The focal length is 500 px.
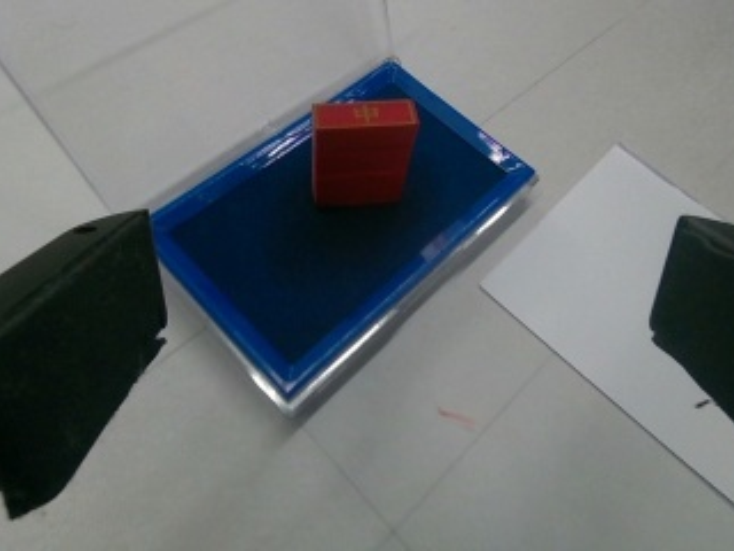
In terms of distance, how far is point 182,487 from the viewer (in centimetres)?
15.3

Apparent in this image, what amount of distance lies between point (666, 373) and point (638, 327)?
1.9 centimetres

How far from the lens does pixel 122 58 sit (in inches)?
9.12

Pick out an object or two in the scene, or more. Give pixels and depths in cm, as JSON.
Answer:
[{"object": "blue tray", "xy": [267, 269], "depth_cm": 17.4}, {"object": "red block", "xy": [365, 150], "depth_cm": 16.1}]

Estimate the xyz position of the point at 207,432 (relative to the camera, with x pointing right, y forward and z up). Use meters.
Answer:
(-0.052, 0.162, -0.051)

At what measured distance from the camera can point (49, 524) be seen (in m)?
0.146

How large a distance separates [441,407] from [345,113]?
0.335 feet

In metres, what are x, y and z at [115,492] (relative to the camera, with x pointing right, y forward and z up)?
(-0.076, 0.151, -0.066)

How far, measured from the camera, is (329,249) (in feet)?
0.589

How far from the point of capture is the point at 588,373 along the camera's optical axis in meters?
0.181

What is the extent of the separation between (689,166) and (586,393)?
132 millimetres

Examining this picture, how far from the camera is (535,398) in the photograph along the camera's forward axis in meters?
0.175

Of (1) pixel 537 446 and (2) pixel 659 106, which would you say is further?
(2) pixel 659 106

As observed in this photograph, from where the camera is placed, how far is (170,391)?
16.6cm

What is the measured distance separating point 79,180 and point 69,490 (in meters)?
0.118

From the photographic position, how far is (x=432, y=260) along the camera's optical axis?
18.1 cm

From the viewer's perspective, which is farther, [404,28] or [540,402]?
[404,28]

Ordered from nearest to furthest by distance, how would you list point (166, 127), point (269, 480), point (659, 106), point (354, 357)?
point (269, 480)
point (354, 357)
point (166, 127)
point (659, 106)
